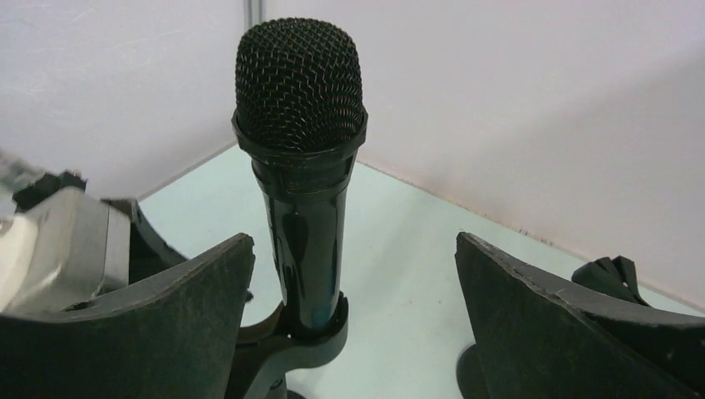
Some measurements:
the black microphone side relative to gripper (left/right)	Left.
the black microphone along-axis offset from the gripper tips	1.0 cm.
